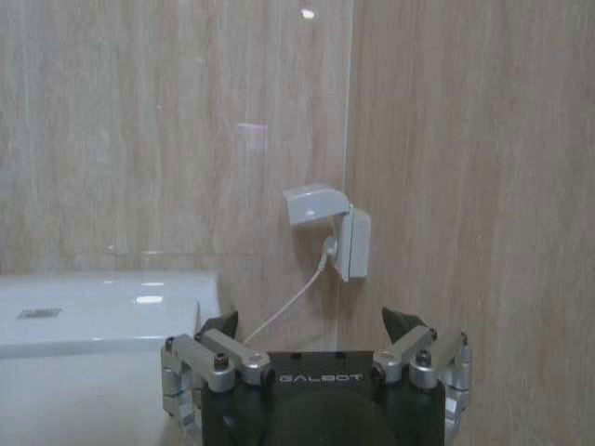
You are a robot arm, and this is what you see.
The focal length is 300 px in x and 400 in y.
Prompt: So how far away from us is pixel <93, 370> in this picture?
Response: 258 millimetres.

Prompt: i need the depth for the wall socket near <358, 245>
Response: 465 millimetres.

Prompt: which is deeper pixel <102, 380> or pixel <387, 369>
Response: Pixel <102, 380>.

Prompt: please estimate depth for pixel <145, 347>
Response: 285 millimetres.

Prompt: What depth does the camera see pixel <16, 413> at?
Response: 224 millimetres.

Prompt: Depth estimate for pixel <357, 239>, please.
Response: 463 millimetres.

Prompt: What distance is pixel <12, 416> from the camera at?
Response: 221 millimetres.

